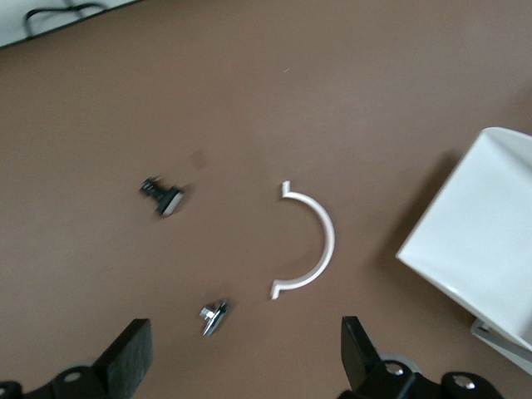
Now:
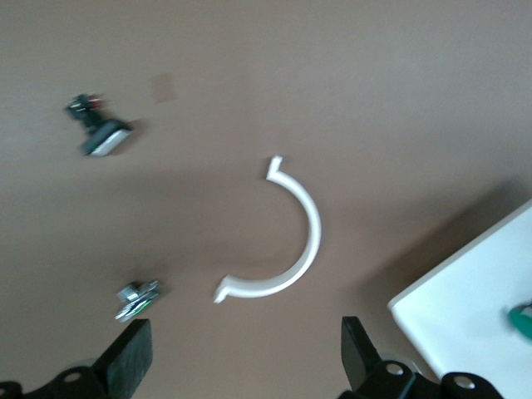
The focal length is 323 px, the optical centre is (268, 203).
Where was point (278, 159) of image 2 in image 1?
[287, 182]
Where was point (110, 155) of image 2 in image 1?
[174, 213]
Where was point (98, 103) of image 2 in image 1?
[160, 180]
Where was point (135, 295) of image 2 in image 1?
[212, 313]
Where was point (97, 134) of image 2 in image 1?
[163, 200]
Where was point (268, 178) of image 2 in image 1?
[284, 196]
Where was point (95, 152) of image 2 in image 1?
[164, 213]
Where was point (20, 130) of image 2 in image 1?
[112, 213]
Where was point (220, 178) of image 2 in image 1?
[251, 207]
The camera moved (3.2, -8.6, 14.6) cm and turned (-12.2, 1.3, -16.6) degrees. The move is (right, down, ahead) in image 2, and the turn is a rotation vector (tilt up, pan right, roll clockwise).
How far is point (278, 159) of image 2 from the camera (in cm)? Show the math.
Same point in image 1: (287, 182)
Lens distortion: small
Without the rotation = (287, 182) rotated by (12.2, -1.3, 16.6) degrees = (296, 118)
Shift in y = 118 − 159 = -41 px
Pixels from centre = 118 − 203 = -85 px
Depth = (focal length × move down − pixels from centre × move ahead) / shift = (323 × (-8.6) − (-85) × 14.6) / (-41) = (-2777.8 − (-1241)) / (-41) = -1536.8 / (-41) = 37.5 cm
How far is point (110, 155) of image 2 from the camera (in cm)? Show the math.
Same point in image 1: (174, 213)
Lens distortion: small
Without the rotation = (174, 213) rotated by (12.2, -1.3, 16.6) degrees = (175, 115)
Shift in x = 175 − 110 = 65 px
Pixels from centre = 175 − 268 = -93 px
Depth = (focal length × move right − pixels from centre × move ahead) / shift = (323 × 3.2 − (-93) × 14.6) / 65 = (1033.6 − (-1357.8)) / 65 = 2391.4 / 65 = 36.8 cm
